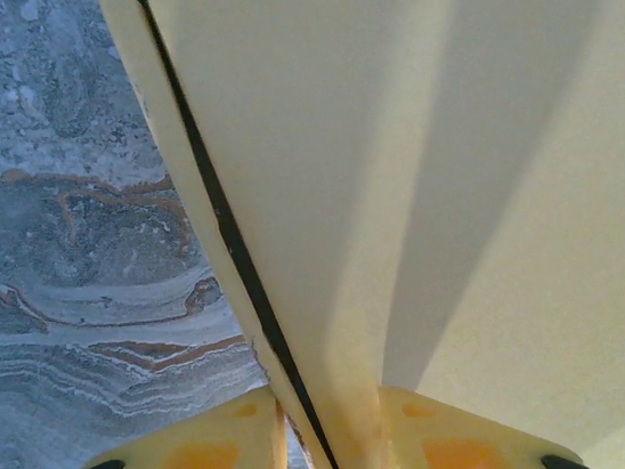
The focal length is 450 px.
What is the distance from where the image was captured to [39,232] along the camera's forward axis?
0.101 m

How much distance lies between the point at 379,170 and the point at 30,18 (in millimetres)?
86

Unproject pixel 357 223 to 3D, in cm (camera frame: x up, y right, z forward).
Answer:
(0.3, 1.1, 11.2)

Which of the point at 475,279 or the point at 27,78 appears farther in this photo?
the point at 475,279

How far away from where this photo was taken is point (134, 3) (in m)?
0.100

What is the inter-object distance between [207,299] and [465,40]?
95 millimetres

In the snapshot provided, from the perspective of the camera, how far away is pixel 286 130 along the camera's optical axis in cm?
10.7

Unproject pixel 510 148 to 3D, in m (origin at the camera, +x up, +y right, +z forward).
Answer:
(0.024, 0.056, 0.125)

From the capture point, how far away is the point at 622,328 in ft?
0.452

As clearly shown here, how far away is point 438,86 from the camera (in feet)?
0.382

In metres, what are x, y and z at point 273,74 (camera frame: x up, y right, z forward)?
(0.038, -0.009, 0.106)

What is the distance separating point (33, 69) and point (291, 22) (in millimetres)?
59

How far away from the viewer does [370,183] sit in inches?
4.44

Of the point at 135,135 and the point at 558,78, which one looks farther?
the point at 558,78

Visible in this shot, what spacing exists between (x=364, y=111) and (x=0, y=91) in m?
0.082

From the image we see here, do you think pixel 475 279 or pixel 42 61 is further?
pixel 475 279

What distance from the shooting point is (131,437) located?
108mm

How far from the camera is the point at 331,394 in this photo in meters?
0.108

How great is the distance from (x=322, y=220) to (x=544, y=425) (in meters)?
0.095

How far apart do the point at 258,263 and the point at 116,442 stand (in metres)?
0.056

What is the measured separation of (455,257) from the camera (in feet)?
0.393
